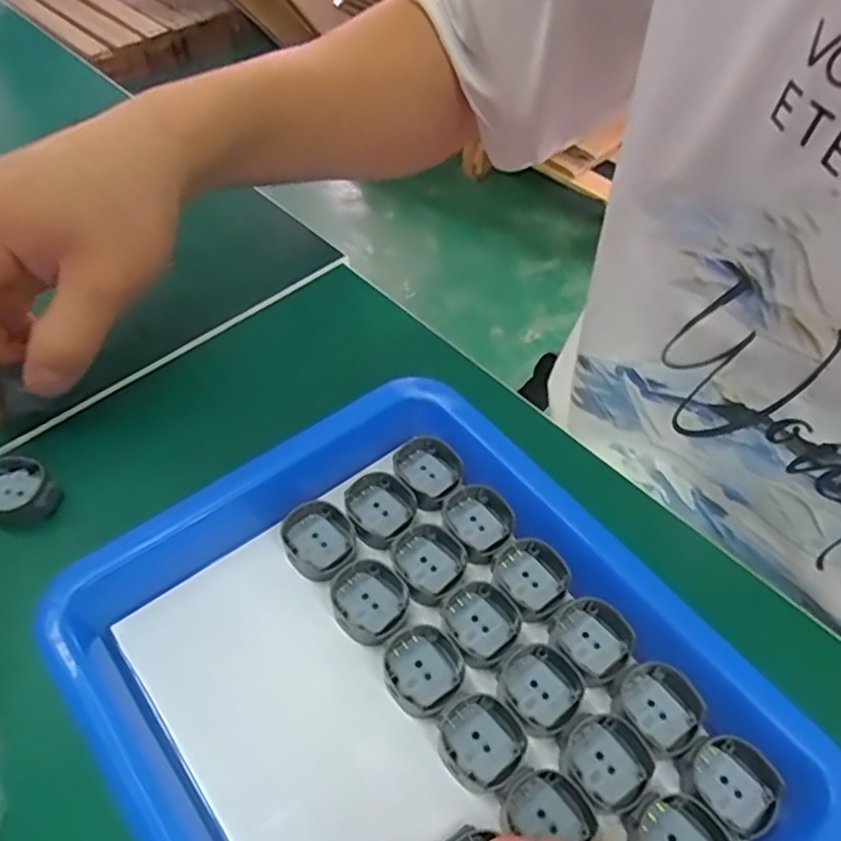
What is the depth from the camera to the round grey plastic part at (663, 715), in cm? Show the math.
Edge pixels: (626, 669), (692, 739)
Physical size parallel to the image plane ≈ 3.2 cm
Size in pixels = √((692 − 626)² + (739 − 669)²) = 96 px
Focal length ≈ 650 px
Depth = focal length × physical size ÷ size in pixels = 650 × 3.2 ÷ 96 = 21.7 cm
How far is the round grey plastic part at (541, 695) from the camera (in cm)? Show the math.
Edge pixels: (510, 654), (568, 723)
Physical size parallel to the image plane ≈ 3.0 cm
Size in pixels = √((568 − 510)² + (723 − 654)²) = 90 px
Depth = focal length × physical size ÷ size in pixels = 650 × 3.0 ÷ 90 = 21.7 cm
